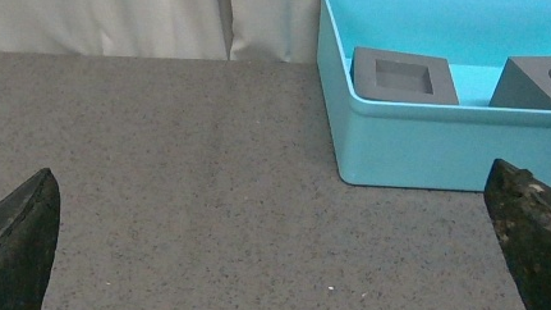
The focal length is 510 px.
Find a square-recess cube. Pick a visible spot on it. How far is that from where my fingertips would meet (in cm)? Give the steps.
Where the fingertips would meet: at (269, 179), depth ≈ 10.2 cm
Square-recess cube: at (385, 73), depth ≈ 48.8 cm
Ahead = object depth - fingertip depth = 48.8 - 10.2 = 38.6 cm
Right of the fingertips ≈ 15.0 cm
Down from the fingertips ≈ -3.1 cm
Total distance = √(ahead² + right² + down²) = √(38.6² + 15.0² + (-3.1)²) = 41.5 cm
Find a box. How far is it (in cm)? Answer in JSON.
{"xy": [390, 144], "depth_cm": 43.0}
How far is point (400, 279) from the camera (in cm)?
38.6
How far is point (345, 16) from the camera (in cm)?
61.8
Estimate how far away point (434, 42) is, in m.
0.635
